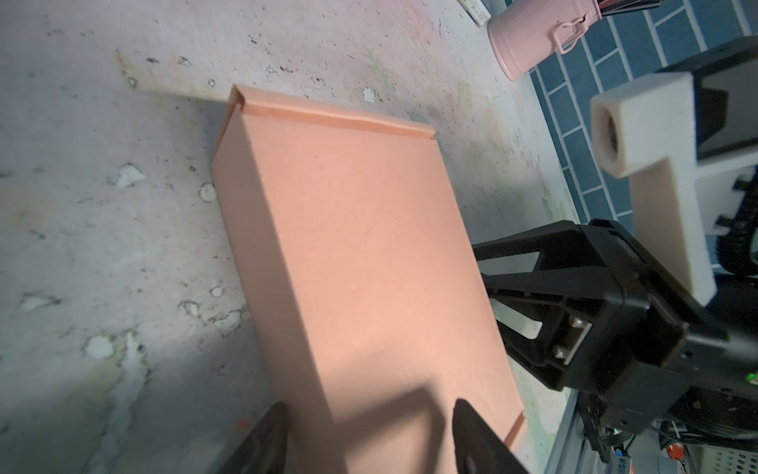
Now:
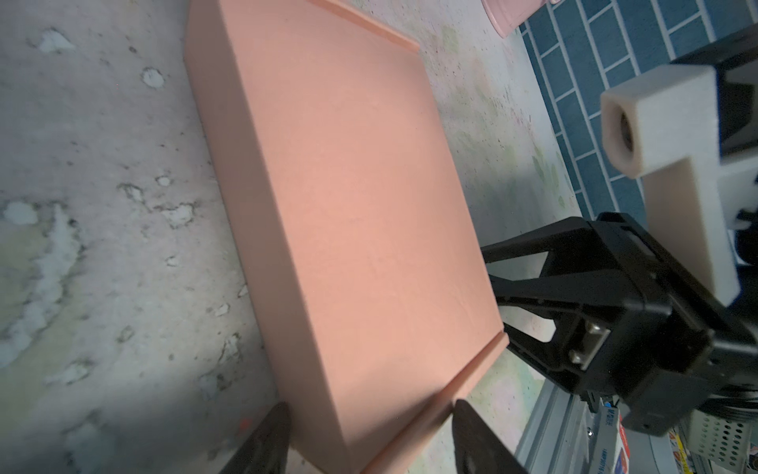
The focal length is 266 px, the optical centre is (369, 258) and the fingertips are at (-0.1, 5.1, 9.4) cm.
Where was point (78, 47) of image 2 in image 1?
[148, 177]
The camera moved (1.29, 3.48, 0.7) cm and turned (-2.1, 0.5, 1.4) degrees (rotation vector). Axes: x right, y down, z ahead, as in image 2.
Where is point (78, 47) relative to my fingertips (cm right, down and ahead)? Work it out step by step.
Same point in image 1: (148, 177)
Lens distortion: small
Corrected for the turn = (148, 177) rotated by (2.1, -0.5, -1.4) degrees = (139, 171)
Parallax in y = 171 - 47 = 124 px
Pixels from centre = 171 - 258 = -87 px
Depth = (focal length × move down - pixels from centre × move ahead) / parallax = (266 × 3.48 - (-87) × 0.7) / 124 = (925.68 - (-60.9)) / 124 = 986.58 / 124 = 8.0 cm
Right of the camera ≈ -8.6 cm
Down from the camera ≈ -5.9 cm
Offset = (right, down, depth) - fingertips = (-8.6, -5.9, 8.0) - (-0.1, 5.1, 9.4) = (-8.5, -11.0, -1.4) cm
Between the fingers? no
